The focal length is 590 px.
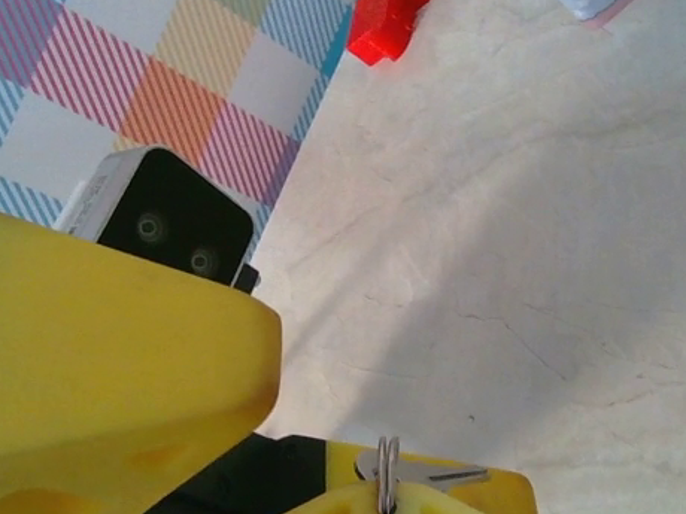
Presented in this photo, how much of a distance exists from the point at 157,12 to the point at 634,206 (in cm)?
52.7

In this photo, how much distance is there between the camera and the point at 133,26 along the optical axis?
620 mm

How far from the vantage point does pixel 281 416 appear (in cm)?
48.4

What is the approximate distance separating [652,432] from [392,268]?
227 mm

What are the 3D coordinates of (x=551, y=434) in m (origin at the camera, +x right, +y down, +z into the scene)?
(0.104, 0.088, 0.281)

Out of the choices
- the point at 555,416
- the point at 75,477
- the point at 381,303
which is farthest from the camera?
the point at 381,303

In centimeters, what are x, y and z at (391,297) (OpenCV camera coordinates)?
(3.6, 3.0, 42.5)

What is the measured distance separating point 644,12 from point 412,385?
10.28 inches

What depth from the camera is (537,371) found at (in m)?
0.30

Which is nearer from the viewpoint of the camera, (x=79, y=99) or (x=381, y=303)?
(x=381, y=303)

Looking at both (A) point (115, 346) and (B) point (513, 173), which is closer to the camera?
(A) point (115, 346)

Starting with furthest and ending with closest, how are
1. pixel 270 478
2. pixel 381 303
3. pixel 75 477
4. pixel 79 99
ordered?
pixel 79 99 → pixel 381 303 → pixel 270 478 → pixel 75 477

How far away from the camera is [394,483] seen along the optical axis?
8.6cm

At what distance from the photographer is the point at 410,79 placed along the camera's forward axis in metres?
0.52

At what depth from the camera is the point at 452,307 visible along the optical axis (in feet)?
1.22

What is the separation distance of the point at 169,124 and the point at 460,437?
18.93 inches

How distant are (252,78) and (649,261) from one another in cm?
52.4

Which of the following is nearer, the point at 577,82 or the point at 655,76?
the point at 655,76

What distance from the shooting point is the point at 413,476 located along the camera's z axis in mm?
139

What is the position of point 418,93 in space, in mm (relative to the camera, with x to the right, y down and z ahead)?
(64, -137, 498)

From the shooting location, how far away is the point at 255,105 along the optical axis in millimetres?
695

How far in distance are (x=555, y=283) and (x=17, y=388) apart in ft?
0.97

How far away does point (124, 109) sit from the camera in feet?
2.06
